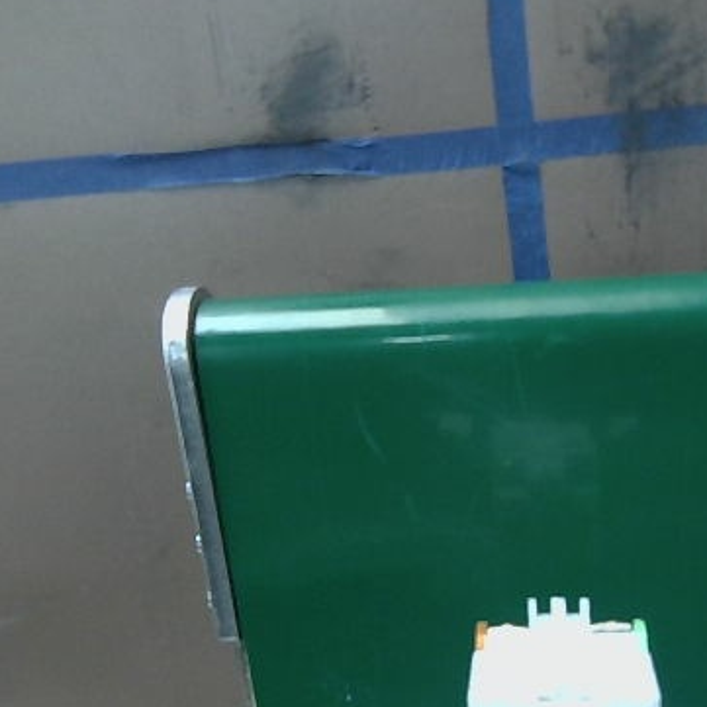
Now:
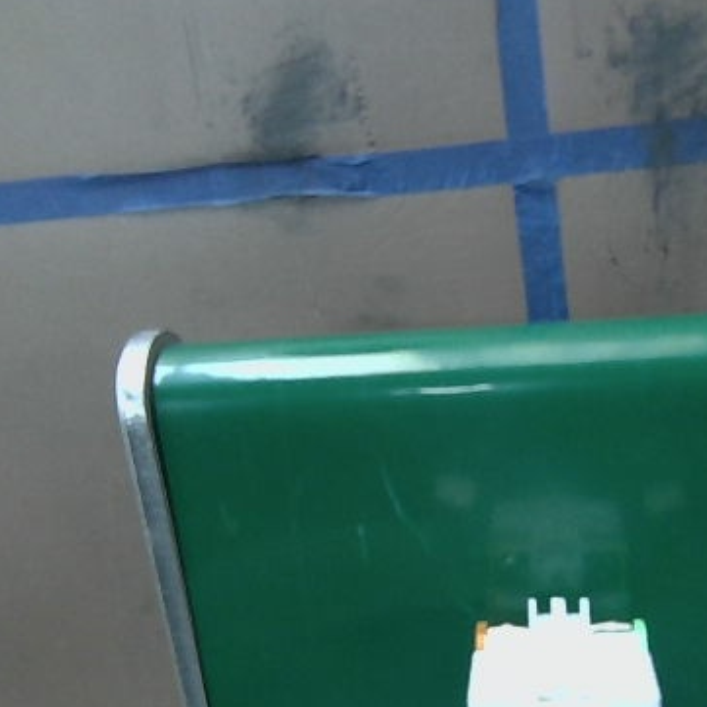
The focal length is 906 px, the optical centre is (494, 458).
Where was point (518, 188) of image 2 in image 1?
[505, 170]
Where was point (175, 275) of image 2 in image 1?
[196, 245]
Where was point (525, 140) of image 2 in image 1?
[513, 126]
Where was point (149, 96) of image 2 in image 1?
[176, 84]
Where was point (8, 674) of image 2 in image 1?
[34, 616]
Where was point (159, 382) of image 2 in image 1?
[199, 330]
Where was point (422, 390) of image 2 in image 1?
[428, 339]
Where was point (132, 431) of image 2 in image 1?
[175, 372]
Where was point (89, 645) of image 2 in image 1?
[110, 588]
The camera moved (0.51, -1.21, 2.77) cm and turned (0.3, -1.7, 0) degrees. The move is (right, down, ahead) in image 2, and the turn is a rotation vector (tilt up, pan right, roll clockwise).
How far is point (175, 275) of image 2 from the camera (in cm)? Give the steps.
Same point in image 1: (196, 245)
Lens distortion: small
With the camera's turn undone = (196, 245) rotated by (-0.3, 1.7, 0) degrees = (226, 252)
Disparity in x = 226 − 175 = 51 px
Pixels from centre = 226 − 494 = -268 px
Depth = (focal length × move right − pixels from centre × move ahead) ÷ disparity = (906 × 0.51 − (-268) × 2.77) ÷ 51 = (462.06 − (-742.36)) ÷ 51 = 1204.42 ÷ 51 = 23.6 cm
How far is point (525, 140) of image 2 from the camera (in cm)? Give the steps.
Same point in image 1: (513, 126)
Lens distortion: small
With the camera's turn undone = (513, 126) rotated by (-0.3, 1.7, 0) degrees = (540, 131)
Disparity in x = 540 − 525 = 15 px
Pixels from centre = 540 − 494 = 46 px
Depth = (focal length × move right − pixels from centre × move ahead) ÷ disparity = (906 × 0.51 − 46 × 2.77) ÷ 15 = (462.06 − 127.42) ÷ 15 = 334.64 ÷ 15 = 22.3 cm
